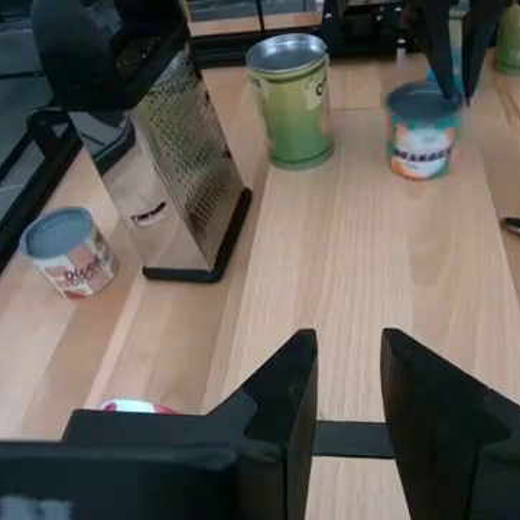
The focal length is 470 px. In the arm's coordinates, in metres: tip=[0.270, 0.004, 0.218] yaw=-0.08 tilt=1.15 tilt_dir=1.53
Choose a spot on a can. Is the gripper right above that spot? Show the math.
Can: at (288, 59)
Going straight down, the gripper lands: below the image
Error right in the image ≈ -0.028 m
Error up in the image ≈ 0.332 m
Image right, in the arm's axes = (cos(yaw), sin(yaw)) = (cos(-0.08), sin(-0.08)) = (0.997, -0.080)
Image up, in the arm's axes = (-sin(yaw), cos(yaw)) = (0.080, 0.997)
Move = error right × image right + error up × image up = -0.028 × (0.997, -0.080) + 0.332 × (0.080, 0.997) = (-0.001, 0.333) m
Target = tip + move = (0.270, 0.004) + (-0.001, 0.333) = (0.269, 0.337) m
Length of the move = √((-0.001)² + 0.333²) = 0.333 m
Lined up (within 0.02 m)? 0.333 ≥ 0.02, so no
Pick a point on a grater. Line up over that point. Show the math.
Grater: at (120, 70)
Going straight down, the gripper lands: below the image
Error right in the image ≈ -0.124 m
Error up in the image ≈ 0.226 m
Image right, in the arm's axes = (cos(yaw), sin(yaw)) = (cos(-0.08), sin(-0.08)) = (0.997, -0.080)
Image up, in the arm's axes = (-sin(yaw), cos(yaw)) = (0.080, 0.997)
Move = error right × image right + error up × image up = -0.124 × (0.997, -0.080) + 0.226 × (0.080, 0.997) = (-0.106, 0.235) m
Target = tip + move = (0.270, 0.004) + (-0.106, 0.235) = (0.164, 0.239) m
Length of the move = √((-0.106)² + 0.235²) = 0.258 m
Lined up before the move (within 0.02 m)? 0.258 ≥ 0.02, so no
